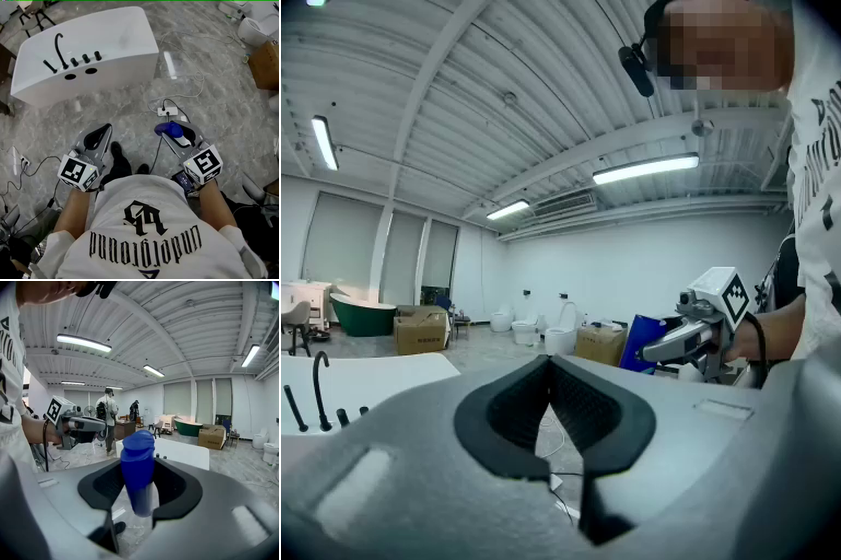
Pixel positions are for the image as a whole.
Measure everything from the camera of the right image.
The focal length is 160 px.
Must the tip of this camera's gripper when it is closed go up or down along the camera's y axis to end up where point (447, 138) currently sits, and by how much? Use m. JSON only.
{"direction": "up", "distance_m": 1.915}

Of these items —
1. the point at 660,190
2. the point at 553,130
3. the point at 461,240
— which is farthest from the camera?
the point at 461,240

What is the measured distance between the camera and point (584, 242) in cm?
365.4

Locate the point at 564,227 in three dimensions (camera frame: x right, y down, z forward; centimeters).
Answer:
(9.5, -116.8, 353.2)

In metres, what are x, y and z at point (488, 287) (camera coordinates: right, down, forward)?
(-2.140, 0.251, 4.643)

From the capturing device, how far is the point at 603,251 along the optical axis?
3.39 metres

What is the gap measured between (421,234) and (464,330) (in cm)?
267.0

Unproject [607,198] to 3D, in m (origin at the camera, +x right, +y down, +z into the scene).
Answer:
(0.925, -1.576, 2.990)

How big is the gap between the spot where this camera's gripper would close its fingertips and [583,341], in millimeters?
2545

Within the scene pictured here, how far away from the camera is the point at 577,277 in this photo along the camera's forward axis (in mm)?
3666

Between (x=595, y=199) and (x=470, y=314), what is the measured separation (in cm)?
419.9

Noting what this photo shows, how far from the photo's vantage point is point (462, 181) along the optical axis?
2.47m

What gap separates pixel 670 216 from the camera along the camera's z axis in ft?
8.37

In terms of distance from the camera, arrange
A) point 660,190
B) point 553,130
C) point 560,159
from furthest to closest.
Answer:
1. point 660,190
2. point 560,159
3. point 553,130

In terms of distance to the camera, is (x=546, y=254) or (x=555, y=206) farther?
(x=546, y=254)

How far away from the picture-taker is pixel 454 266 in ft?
12.54

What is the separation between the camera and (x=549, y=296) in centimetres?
403.8

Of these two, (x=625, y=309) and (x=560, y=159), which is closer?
(x=560, y=159)

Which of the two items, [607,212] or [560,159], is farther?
[607,212]

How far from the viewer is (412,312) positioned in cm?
233.5

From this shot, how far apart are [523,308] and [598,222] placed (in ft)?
9.64

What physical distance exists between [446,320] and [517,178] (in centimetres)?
267.7

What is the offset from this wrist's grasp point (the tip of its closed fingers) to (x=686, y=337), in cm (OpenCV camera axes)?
(16.9, 2.2, 7.6)

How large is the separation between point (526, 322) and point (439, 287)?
247.4cm

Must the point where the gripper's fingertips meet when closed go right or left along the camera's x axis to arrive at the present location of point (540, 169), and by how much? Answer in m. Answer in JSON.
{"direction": "left", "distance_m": 0.259}

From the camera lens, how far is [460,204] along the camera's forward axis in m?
3.31

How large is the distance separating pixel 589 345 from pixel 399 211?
4893 mm
